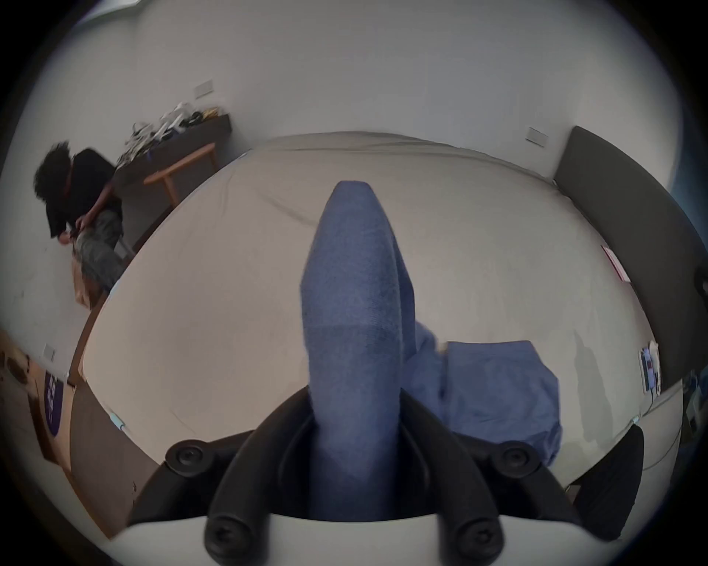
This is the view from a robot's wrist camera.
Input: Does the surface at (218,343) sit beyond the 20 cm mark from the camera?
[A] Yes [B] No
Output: A
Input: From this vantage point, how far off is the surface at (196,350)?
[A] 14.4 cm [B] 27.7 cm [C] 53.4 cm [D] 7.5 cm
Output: B
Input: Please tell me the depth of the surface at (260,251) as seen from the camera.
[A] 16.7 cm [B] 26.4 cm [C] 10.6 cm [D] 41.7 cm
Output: D
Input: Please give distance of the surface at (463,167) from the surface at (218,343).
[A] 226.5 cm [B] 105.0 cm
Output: B
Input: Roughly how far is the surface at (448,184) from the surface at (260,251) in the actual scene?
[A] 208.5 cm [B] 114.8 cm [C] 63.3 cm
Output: C
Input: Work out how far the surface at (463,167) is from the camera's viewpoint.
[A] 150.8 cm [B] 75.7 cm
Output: B
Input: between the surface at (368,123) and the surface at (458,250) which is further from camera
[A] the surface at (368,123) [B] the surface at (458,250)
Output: A
